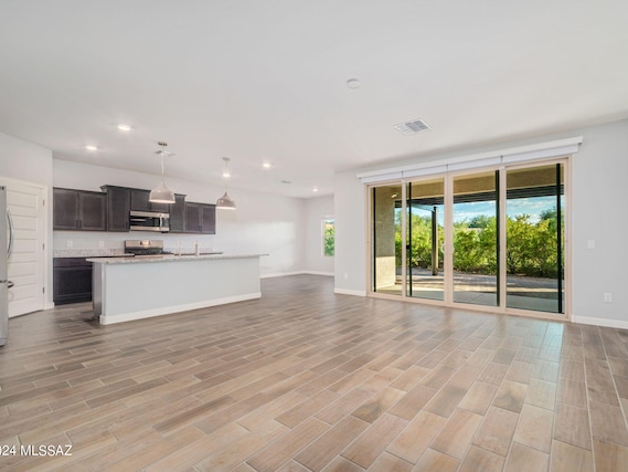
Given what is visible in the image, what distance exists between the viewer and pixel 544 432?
1.82 meters

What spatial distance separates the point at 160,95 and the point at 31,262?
13.2 ft

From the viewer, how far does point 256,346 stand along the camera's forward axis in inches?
136

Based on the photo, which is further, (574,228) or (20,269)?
(20,269)

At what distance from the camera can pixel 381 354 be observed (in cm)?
314

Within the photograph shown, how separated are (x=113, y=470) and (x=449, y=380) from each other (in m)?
2.34

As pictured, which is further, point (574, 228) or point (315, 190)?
point (315, 190)

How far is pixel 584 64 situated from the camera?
271 centimetres

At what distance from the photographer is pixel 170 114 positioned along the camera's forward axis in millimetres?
4022

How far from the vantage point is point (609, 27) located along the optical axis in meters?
2.23

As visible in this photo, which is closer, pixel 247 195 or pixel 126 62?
pixel 126 62

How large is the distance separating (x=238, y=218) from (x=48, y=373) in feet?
22.5

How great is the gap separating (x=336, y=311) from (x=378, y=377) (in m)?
2.51

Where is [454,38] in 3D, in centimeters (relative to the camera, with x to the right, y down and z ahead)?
(112, -157, 241)

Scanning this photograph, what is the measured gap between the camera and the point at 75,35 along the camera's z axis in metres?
2.53

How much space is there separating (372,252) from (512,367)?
3.88 meters

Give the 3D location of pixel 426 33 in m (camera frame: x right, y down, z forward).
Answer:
(0.88, -1.58, 2.37)

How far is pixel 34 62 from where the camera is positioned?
9.67 feet

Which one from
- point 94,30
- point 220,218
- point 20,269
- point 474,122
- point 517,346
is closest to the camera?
point 94,30

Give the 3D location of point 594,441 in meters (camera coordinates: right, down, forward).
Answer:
(1.65, 1.20, 1.73)

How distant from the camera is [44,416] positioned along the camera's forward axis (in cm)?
215

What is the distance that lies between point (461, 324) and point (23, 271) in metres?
6.83

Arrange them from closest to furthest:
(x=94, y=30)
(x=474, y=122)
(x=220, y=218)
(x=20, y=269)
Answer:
(x=94, y=30) → (x=474, y=122) → (x=20, y=269) → (x=220, y=218)
